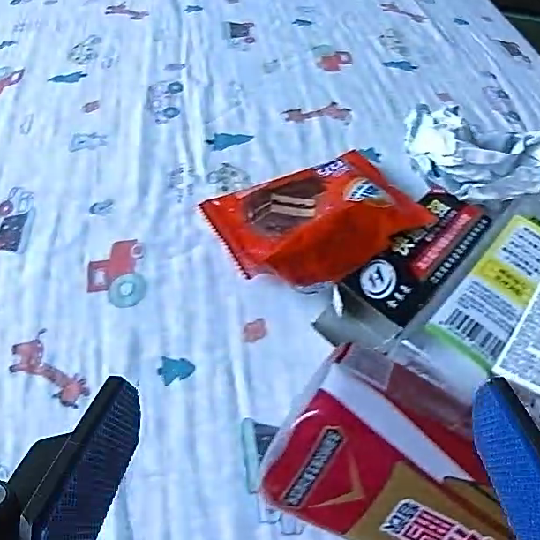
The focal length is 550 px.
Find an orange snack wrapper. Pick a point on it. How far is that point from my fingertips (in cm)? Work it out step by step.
Where the fingertips would meet: at (306, 385), depth ~ 13.1 cm
Orange snack wrapper: at (310, 225), depth ~ 28.0 cm
Forward = object depth - fingertip depth = 28.0 - 13.1 = 14.9 cm
Right of the fingertips ~ 0.2 cm
Down from the fingertips ~ -4.4 cm
Total distance = sqrt(forward**2 + right**2 + down**2) = sqrt(14.9**2 + 0.2**2 + (-4.4)**2) = 15.5 cm
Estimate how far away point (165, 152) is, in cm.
35.6
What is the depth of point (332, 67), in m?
0.449
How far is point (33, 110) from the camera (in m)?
0.374
